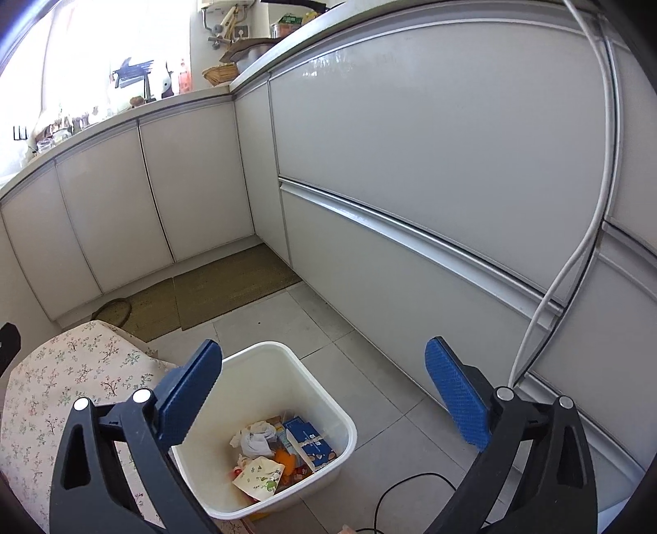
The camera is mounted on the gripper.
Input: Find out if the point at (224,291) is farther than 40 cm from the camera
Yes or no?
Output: Yes.
